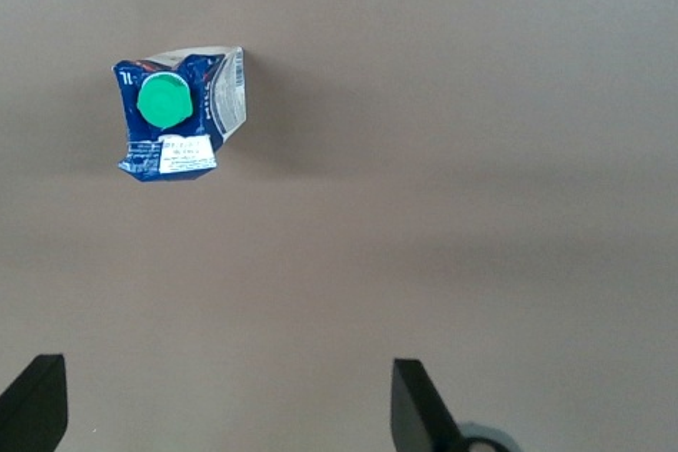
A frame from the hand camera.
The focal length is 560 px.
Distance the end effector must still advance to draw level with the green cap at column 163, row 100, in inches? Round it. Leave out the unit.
7
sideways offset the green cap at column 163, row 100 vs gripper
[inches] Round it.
left by 2
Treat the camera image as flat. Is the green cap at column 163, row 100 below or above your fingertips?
above
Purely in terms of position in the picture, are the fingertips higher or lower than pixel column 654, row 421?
higher
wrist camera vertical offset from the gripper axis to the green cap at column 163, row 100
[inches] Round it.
up by 3
